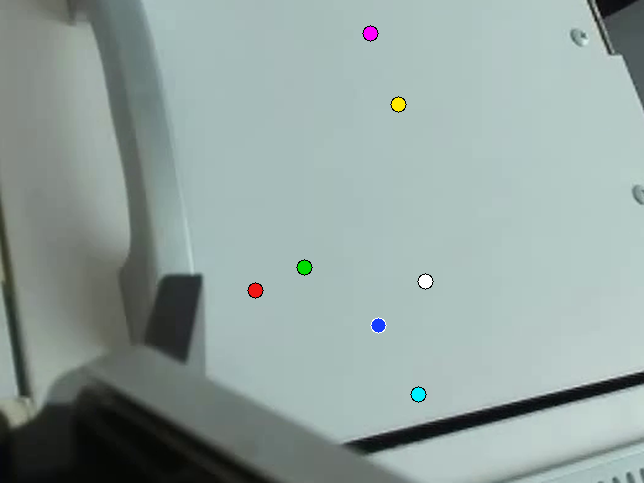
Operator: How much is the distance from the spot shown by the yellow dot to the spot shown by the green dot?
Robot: 3 inches
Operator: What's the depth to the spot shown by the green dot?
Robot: 10 inches
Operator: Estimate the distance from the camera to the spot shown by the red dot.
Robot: 10 inches
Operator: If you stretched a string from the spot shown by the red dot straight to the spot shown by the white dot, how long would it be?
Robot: 2 inches
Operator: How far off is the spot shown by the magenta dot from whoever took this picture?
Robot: 12 inches
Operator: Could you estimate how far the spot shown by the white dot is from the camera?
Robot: 11 inches
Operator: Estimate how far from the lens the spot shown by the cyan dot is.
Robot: 10 inches
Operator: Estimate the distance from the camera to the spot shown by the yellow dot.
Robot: 12 inches
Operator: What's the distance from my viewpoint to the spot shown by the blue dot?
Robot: 11 inches
